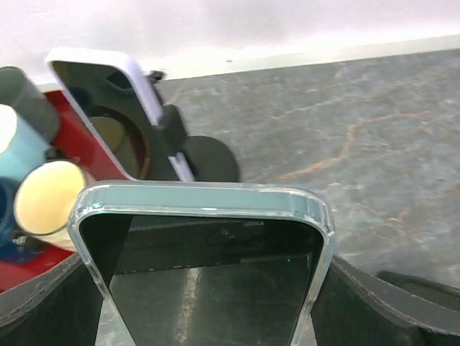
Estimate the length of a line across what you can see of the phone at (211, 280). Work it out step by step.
Actual span ~ 7.7 cm
Opposite edges: (91, 273), (320, 288)
Span in pixels = sqrt((320 - 91)**2 + (288 - 273)**2) = 229 px
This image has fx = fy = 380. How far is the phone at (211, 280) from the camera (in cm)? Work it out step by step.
Distance from the camera = focal length * actual span / span in pixels = 380 * 7.7 / 229 = 12.8 cm
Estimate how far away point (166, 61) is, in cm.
55.8
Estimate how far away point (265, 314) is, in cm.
14.1
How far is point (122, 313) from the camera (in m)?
0.149
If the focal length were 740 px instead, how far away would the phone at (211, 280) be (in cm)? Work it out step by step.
Distance from the camera = focal length * actual span / span in pixels = 740 * 7.7 / 229 = 24.9 cm
